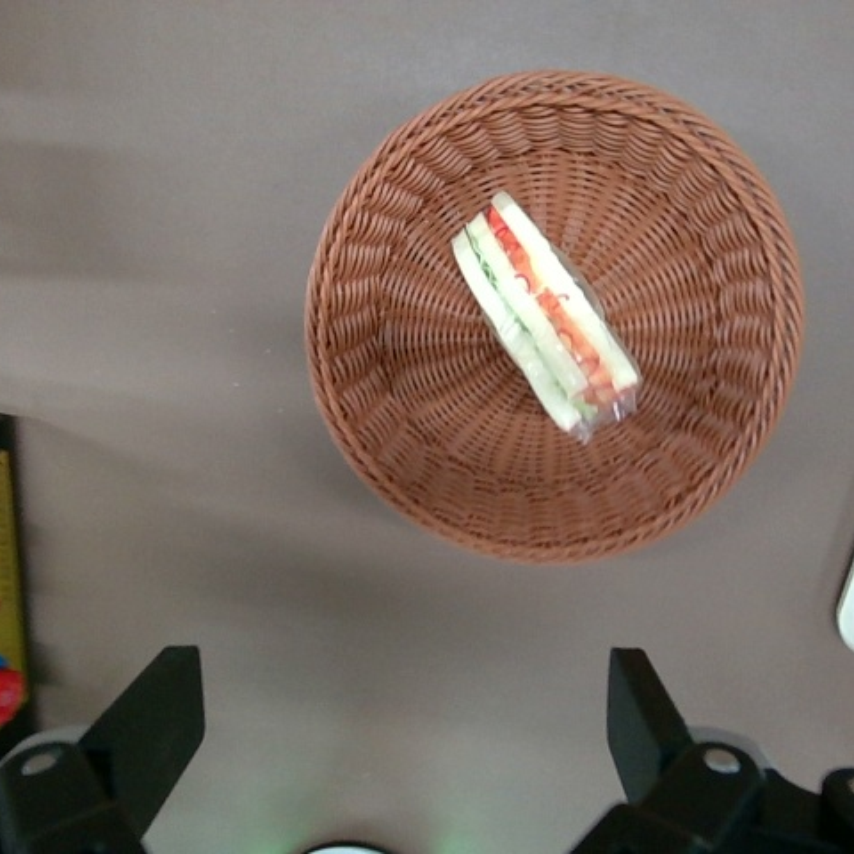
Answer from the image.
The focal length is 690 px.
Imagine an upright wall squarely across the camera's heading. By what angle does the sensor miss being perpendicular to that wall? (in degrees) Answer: 19
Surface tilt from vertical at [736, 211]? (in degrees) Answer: 24
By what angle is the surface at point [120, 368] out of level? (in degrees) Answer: 0
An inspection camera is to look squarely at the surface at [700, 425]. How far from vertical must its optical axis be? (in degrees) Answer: 60
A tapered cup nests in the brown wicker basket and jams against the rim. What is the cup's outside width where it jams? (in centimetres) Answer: 27.4
